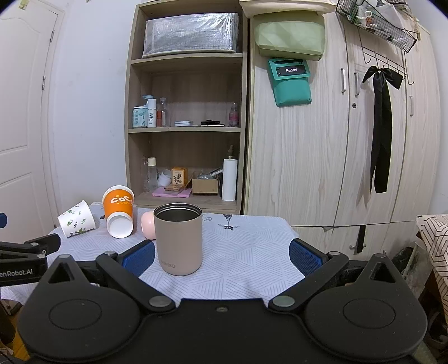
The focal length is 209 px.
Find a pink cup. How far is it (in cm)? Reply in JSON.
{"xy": [148, 228], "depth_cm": 39.4}
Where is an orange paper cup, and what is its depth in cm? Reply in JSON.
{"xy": [118, 211], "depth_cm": 40.6}
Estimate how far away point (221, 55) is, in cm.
65.9
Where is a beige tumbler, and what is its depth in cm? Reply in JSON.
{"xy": [178, 238], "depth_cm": 29.0}
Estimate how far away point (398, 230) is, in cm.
79.1
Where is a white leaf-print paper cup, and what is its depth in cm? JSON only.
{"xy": [76, 219], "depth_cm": 37.8}
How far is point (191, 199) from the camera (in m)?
0.895
